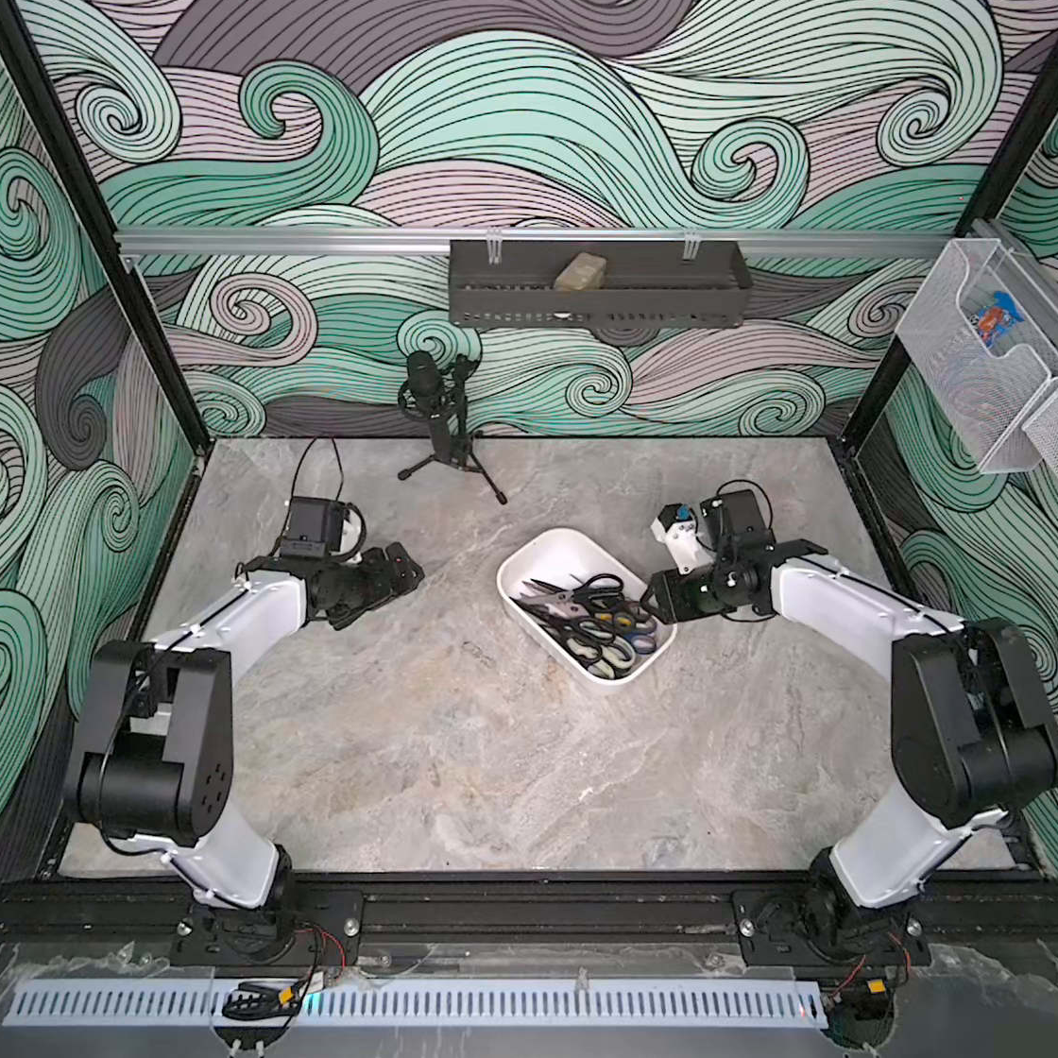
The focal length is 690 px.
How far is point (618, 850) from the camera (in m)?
0.805
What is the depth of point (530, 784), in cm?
85.2
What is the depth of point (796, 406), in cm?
123.7
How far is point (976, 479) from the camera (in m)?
0.968
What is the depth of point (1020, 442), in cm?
75.7
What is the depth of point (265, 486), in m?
1.168
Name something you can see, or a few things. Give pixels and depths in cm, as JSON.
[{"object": "blue red packet", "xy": [1000, 312], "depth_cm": 85.1}, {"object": "black microphone on tripod", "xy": [435, 387], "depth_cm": 98.2}, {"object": "black front base rail", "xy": [528, 916], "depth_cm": 76.3}]
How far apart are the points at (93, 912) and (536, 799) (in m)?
0.509
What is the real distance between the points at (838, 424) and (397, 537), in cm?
83.0
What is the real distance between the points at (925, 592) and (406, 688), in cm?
81.5
